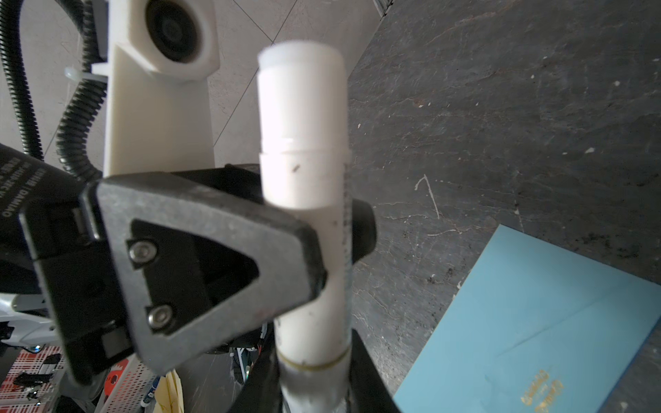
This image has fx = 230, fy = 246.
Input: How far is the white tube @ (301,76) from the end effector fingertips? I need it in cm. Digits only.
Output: 8.9
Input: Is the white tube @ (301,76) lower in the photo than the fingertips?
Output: no
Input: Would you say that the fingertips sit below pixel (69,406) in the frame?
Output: no
